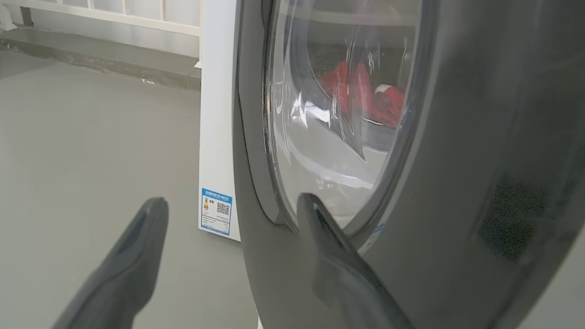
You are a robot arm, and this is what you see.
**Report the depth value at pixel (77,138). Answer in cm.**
88.5cm

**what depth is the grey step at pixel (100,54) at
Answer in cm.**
118.6cm

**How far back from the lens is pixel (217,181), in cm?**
60.9cm

